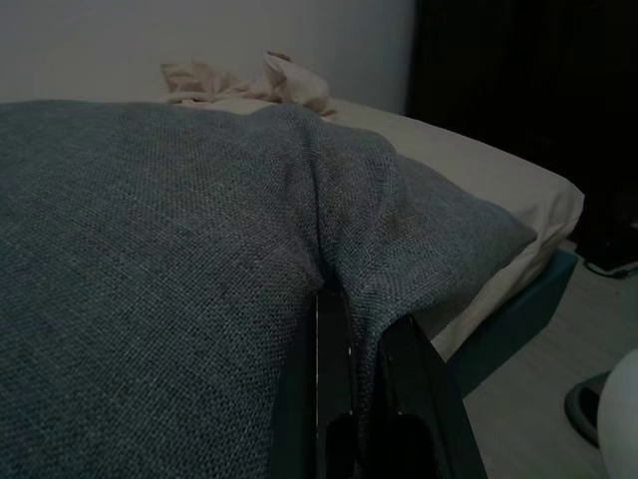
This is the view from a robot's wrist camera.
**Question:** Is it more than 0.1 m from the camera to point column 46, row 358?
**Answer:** No.

